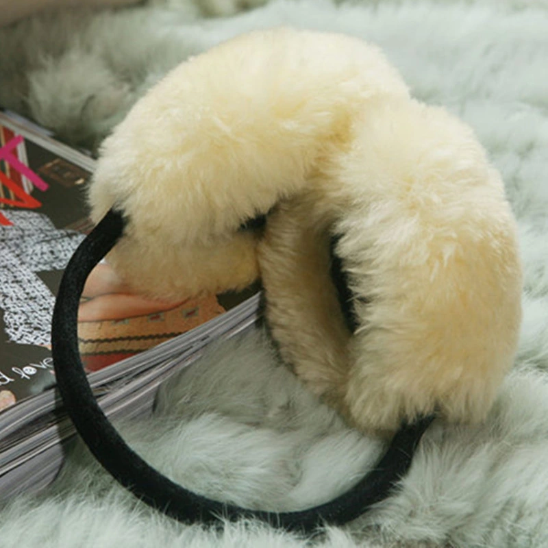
Measured point to point, the black headband @ column 150, row 475 and the earmuff @ column 316, row 227 are 4.1 in apart.
In this photo, of the earmuff @ column 316, row 227 and the black headband @ column 150, row 475, the more distant one is the earmuff.
The black headband @ column 150, row 475 measures 4.1 in across.
